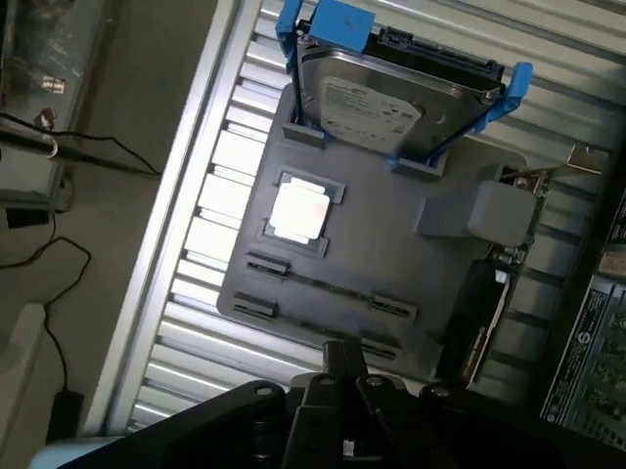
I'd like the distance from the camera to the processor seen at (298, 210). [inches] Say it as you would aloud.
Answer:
twelve inches
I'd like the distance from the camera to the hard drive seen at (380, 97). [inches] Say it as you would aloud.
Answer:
eight inches
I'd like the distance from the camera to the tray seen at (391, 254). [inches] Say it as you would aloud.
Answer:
thirteen inches
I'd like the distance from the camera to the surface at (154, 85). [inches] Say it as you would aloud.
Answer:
forty-five inches
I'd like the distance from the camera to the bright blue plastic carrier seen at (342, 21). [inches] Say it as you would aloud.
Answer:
seven inches
